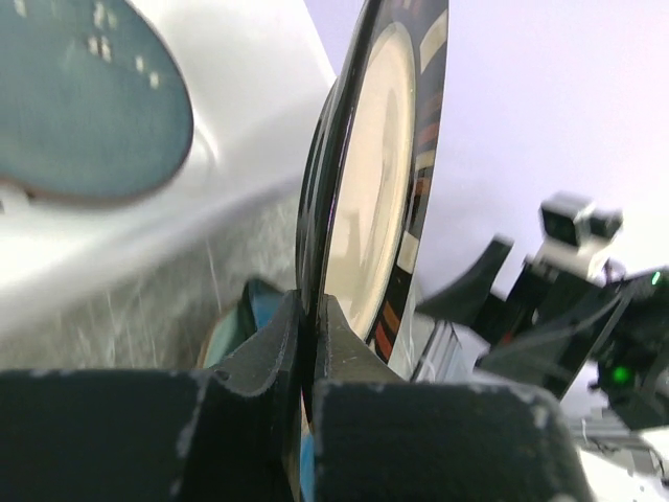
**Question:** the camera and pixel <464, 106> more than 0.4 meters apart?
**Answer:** yes

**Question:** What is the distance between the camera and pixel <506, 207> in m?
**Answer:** 0.700 meters

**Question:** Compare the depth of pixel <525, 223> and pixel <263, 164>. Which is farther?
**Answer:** pixel <525, 223>

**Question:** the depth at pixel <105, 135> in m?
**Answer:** 0.302 meters

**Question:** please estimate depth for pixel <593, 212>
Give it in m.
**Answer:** 0.352 meters

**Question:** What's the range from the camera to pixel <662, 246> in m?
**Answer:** 0.624 meters

